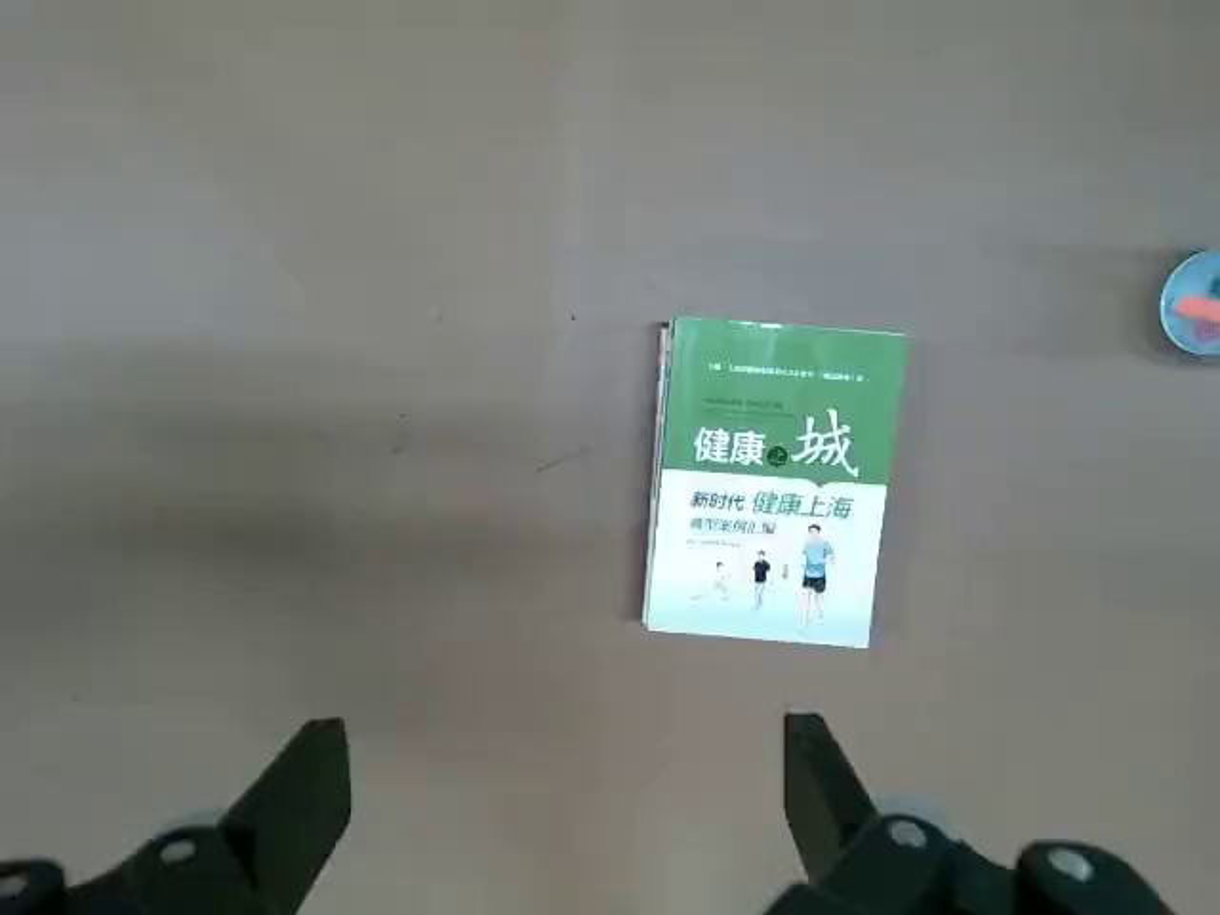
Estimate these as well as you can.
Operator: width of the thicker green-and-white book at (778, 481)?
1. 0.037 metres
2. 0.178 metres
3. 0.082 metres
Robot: 2
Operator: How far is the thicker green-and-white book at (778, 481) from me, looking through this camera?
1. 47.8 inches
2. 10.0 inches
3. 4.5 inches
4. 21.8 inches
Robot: 4
